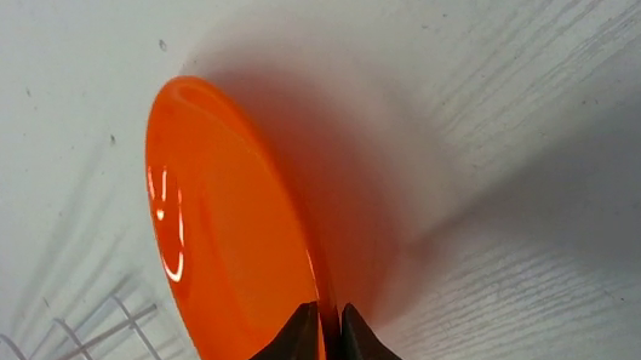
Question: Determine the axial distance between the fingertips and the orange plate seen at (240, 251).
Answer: Something like 4.3 cm.

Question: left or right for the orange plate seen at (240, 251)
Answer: Left, judging by the image.

